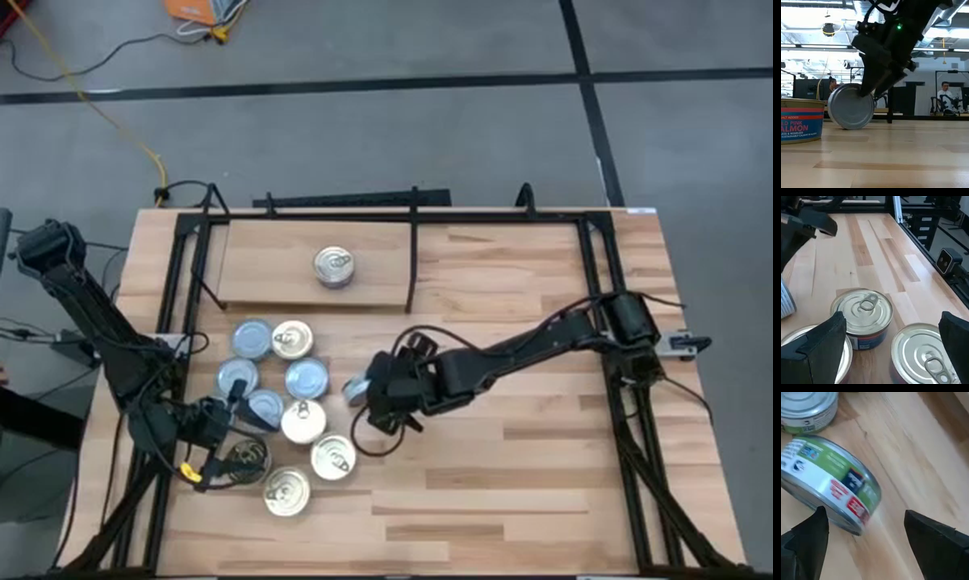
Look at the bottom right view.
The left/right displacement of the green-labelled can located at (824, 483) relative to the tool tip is 2.6 centimeters left.
